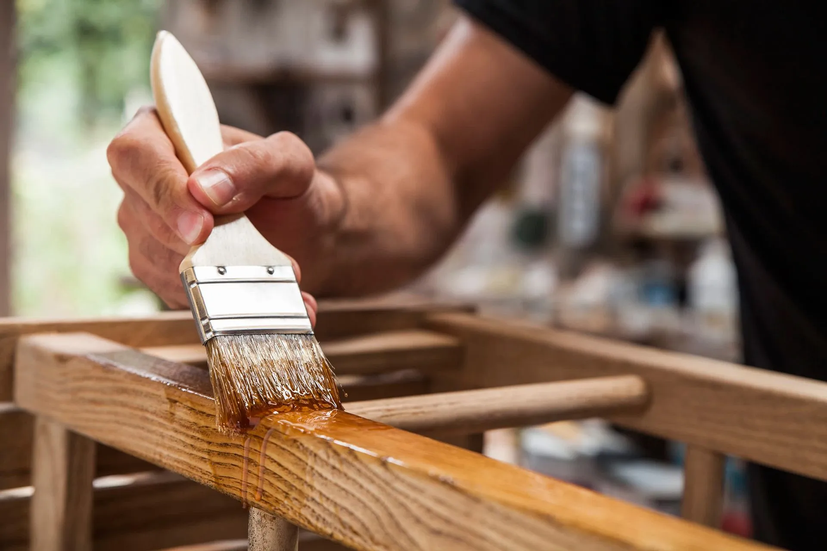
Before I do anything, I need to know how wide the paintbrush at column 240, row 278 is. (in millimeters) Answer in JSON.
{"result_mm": 49}

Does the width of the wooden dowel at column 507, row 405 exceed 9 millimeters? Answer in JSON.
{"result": true}

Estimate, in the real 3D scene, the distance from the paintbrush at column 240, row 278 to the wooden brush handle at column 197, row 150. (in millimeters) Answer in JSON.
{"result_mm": 93}

